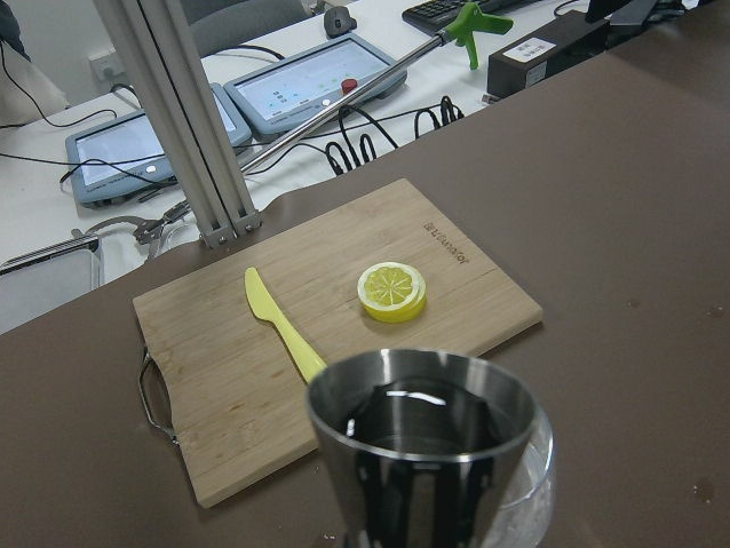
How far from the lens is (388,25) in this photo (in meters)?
1.187

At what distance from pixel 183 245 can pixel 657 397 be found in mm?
498

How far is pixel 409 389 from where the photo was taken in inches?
9.08

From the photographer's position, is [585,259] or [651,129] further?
[651,129]

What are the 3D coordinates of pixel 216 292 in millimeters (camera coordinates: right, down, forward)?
(-150, 19, 539)

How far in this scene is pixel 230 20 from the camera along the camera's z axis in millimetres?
1663

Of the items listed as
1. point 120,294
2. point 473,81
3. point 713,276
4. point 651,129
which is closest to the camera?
point 713,276

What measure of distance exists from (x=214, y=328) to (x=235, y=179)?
0.533 ft

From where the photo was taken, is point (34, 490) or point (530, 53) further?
point (530, 53)

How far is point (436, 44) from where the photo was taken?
3.051ft

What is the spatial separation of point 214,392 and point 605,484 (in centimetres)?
32.0

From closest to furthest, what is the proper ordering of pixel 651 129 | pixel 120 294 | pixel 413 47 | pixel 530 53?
pixel 120 294 → pixel 651 129 → pixel 530 53 → pixel 413 47

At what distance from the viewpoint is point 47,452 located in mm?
461

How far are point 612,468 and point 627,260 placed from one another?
217 millimetres

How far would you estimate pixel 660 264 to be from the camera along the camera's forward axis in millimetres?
514

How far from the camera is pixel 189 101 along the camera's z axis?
48.8 cm

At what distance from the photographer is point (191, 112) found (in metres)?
0.495

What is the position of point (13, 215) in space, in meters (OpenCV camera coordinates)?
(-0.580, -0.096, 0.875)

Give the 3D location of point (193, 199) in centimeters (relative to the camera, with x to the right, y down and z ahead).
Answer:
(-17.8, -7.7, 55.4)

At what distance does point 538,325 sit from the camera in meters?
0.486

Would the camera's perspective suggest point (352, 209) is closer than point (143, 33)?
No

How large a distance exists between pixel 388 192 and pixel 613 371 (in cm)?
30.2

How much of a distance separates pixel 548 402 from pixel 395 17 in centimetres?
103.9
